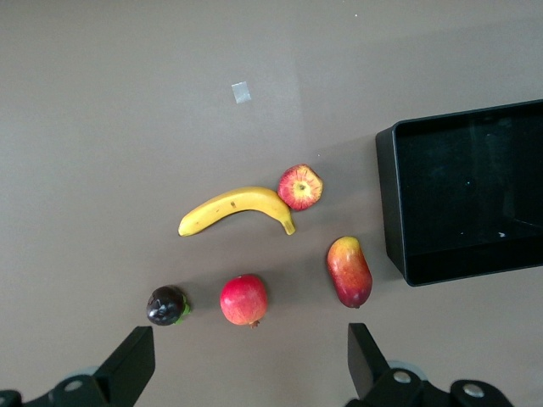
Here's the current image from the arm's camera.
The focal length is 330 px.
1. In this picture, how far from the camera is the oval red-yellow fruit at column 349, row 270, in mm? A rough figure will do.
approximately 529mm
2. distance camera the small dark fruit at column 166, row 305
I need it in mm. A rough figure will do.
approximately 525mm
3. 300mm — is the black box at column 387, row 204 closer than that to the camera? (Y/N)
N
